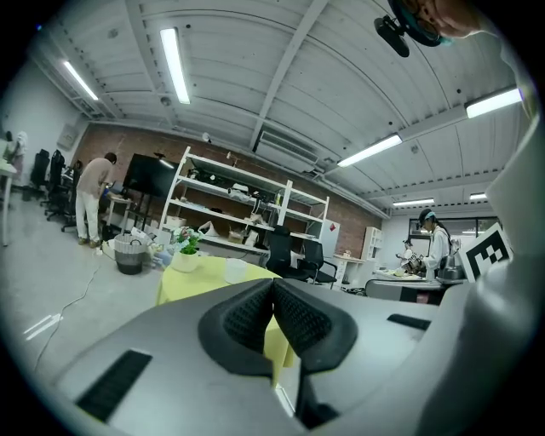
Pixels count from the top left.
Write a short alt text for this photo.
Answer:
A fisheye view past dark gripper fingers into a workshop-like room with shelves, chairs and people.
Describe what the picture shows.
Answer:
A wide-angle view from a gripper shows a room with a yellow-covered table, white shelving, office chairs, a large dark screen, and people standing on either side.
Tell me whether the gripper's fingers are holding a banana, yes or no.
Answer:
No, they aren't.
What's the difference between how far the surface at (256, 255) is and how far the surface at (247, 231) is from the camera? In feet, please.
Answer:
around 1.6 feet
